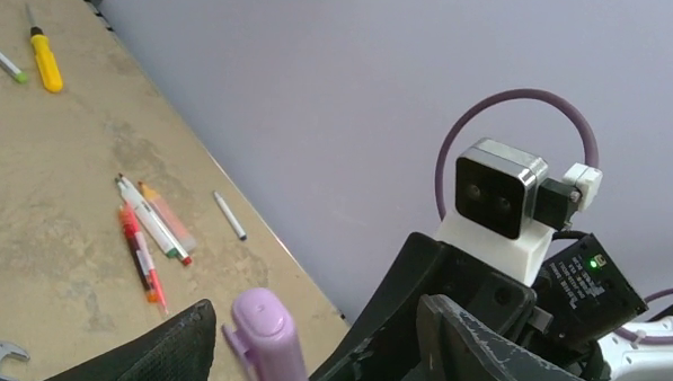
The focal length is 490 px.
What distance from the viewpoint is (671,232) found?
65.0 cm

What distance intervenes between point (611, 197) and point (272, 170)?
0.51 meters

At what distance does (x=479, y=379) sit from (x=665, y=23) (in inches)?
27.13

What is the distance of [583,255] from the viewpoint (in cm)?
28.3

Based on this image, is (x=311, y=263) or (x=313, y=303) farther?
(x=311, y=263)

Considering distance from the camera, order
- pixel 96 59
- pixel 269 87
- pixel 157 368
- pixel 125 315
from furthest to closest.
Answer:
pixel 269 87, pixel 96 59, pixel 125 315, pixel 157 368

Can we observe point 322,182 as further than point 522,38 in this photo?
Yes

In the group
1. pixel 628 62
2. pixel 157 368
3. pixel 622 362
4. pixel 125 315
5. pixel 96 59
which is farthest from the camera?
pixel 96 59

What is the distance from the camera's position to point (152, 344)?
0.10 m

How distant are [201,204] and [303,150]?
7.69 inches

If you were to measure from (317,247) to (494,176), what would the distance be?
0.60 m

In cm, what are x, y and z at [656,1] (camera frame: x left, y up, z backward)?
(-40.0, 23.5, -60.4)

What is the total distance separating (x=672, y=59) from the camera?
2.002 feet

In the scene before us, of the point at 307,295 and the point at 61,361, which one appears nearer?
the point at 61,361

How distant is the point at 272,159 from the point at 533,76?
0.41 meters

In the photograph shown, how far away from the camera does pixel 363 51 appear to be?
727 mm

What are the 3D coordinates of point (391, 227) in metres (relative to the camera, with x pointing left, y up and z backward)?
(-0.088, -0.059, -0.769)

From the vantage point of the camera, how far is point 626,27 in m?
0.62

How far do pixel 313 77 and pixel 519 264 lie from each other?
57.4cm

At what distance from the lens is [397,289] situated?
241 millimetres

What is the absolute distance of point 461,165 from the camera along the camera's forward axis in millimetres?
248

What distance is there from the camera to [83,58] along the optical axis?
67.7cm

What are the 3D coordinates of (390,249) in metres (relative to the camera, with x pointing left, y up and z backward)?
(-0.088, -0.096, -0.777)
